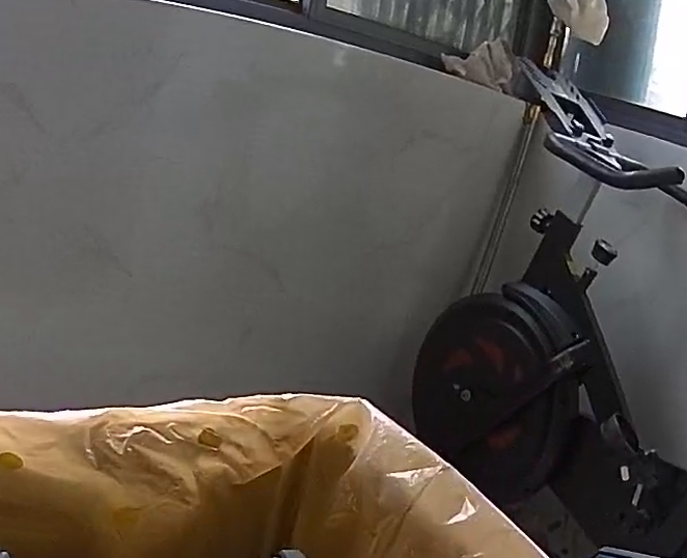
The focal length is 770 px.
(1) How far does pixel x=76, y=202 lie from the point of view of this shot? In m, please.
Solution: 1.36 metres
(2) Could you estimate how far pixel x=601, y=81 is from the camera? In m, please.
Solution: 2.00 metres
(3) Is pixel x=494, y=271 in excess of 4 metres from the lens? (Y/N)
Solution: N
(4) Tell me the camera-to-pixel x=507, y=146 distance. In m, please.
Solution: 1.97 metres
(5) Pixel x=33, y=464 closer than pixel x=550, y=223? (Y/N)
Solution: Y
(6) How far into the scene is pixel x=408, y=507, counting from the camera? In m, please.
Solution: 0.31 metres
